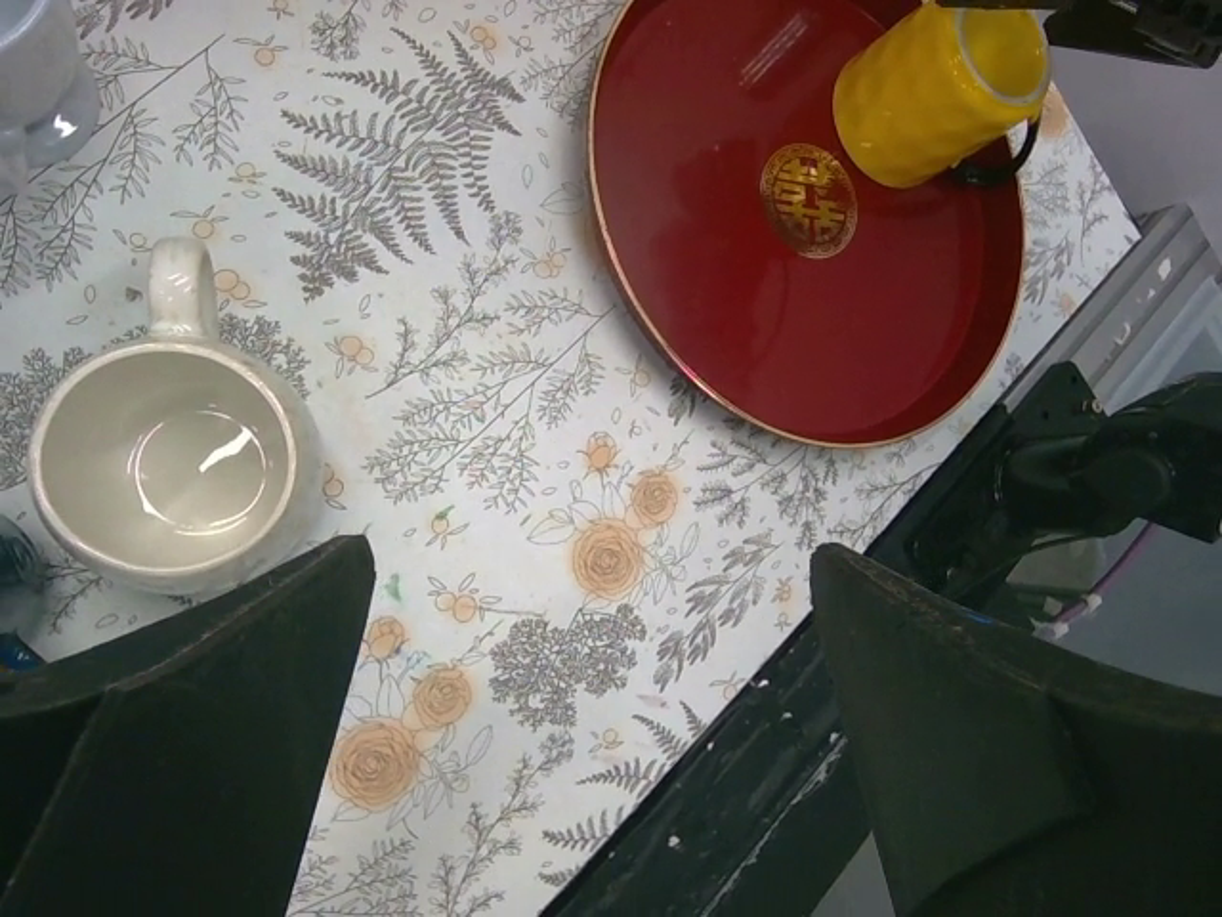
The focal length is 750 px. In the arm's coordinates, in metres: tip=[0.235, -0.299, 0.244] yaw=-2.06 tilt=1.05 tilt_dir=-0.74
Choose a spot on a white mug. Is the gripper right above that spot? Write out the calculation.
White mug: pixel (168, 469)
Spot straight below the gripper: (408, 555)
Error right in the image: about -0.103 m
Error up in the image: about 0.036 m
Image right, in the arm's axes = (cos(yaw), sin(yaw)) = (cos(-2.06), sin(-2.06)) = (-0.470, -0.883)
Image up, in the arm's axes = (-sin(yaw), cos(yaw)) = (0.883, -0.470)
Move = error right * image right + error up * image up = -0.103 * (-0.470, -0.883) + 0.036 * (0.883, -0.470) = (0.080, 0.074) m
New position = tip + move = (0.235, -0.299) + (0.080, 0.074) = (0.315, -0.225) m
Distance to move = sqrt(0.080^2 + 0.074^2) = 0.109 m
Lined up (within 0.02 m)? 0.109 >= 0.02, so no
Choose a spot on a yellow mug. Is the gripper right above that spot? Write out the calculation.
Yellow mug: pixel (940, 92)
Spot straight below the gripper: (408, 555)
Error right in the image: about 0.258 m
Error up in the image: about 0.250 m
Image right, in the arm's axes = (cos(yaw), sin(yaw)) = (cos(-2.06), sin(-2.06)) = (-0.470, -0.883)
Image up, in the arm's axes = (-sin(yaw), cos(yaw)) = (0.883, -0.470)
Move = error right * image right + error up * image up = 0.258 * (-0.470, -0.883) + 0.250 * (0.883, -0.470) = (0.099, -0.345) m
New position = tip + move = (0.235, -0.299) + (0.099, -0.345) = (0.334, -0.644) m
Distance to move = sqrt(0.099^2 + (-0.345)^2) = 0.359 m
Lined up (within 0.02 m)? 0.359 >= 0.02, so no
